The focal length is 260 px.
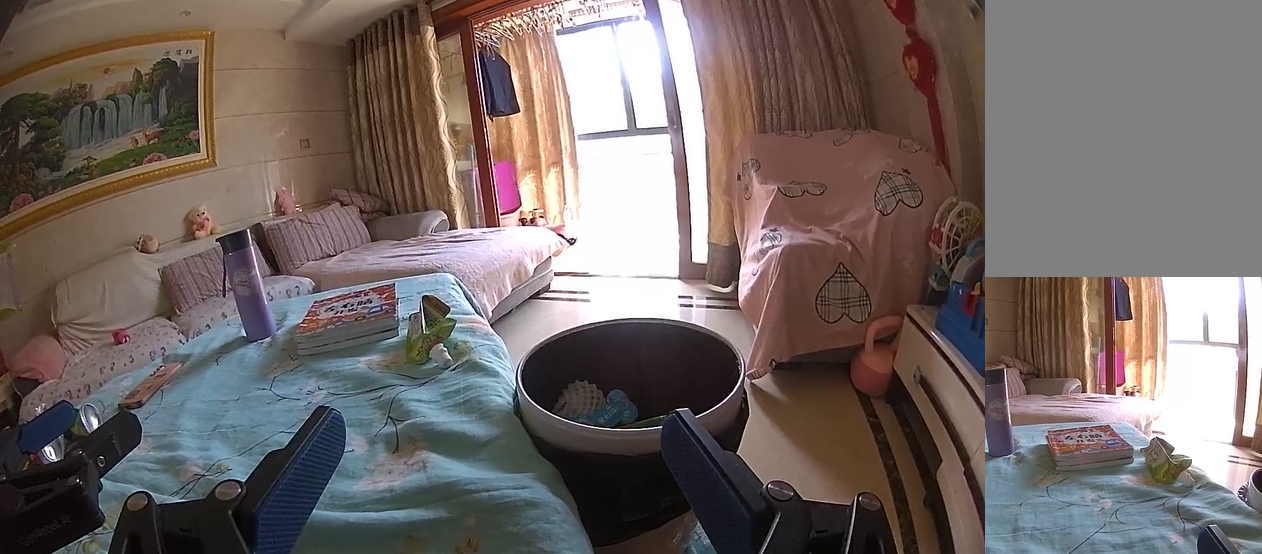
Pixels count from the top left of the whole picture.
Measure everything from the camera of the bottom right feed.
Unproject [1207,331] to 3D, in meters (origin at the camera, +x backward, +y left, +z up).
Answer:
(-3.479, -1.228, 1.225)

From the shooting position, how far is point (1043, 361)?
2.84 m

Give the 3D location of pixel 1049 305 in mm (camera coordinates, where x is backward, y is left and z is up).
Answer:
(-2640, 775, 1253)

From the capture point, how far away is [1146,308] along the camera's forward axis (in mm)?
3665

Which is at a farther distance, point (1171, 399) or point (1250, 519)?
point (1171, 399)

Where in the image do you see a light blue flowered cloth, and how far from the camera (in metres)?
(1088,545), 0.265 metres

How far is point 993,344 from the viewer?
2666mm

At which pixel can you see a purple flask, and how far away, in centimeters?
(997,411), 51.3 centimeters

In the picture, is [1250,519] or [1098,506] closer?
[1250,519]

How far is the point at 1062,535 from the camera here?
28.1 centimetres

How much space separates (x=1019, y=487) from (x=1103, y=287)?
269.3cm

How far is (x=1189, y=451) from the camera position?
2.13 meters

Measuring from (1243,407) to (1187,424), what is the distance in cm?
86.7

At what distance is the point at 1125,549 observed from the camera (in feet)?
0.85

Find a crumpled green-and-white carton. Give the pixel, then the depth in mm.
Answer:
(1165, 460), 463 mm

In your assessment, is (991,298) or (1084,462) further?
(991,298)

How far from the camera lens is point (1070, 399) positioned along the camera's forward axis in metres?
2.05

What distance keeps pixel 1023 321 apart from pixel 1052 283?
60.2cm

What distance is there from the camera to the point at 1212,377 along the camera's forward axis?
3530 mm

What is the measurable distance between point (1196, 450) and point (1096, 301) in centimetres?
202.3
